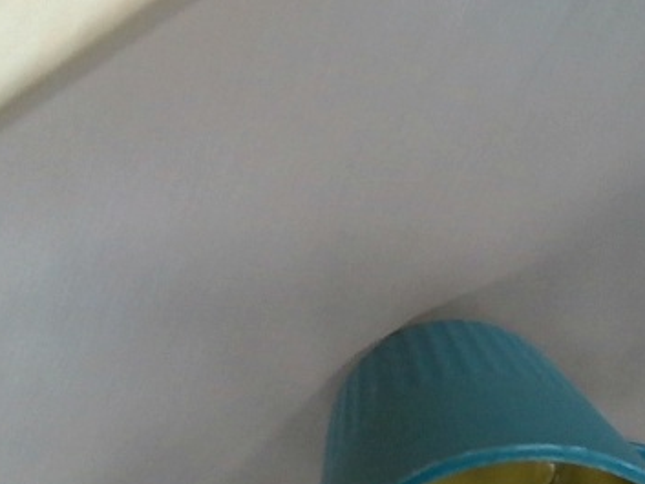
the cup at 488,419 depth from viewpoint: 13.0 centimeters
Euclidean the spot at pixel 393,452–the spot at pixel 539,174: 10.6 centimeters
the spot at pixel 64,258 z distance from camera: 21.5 centimeters
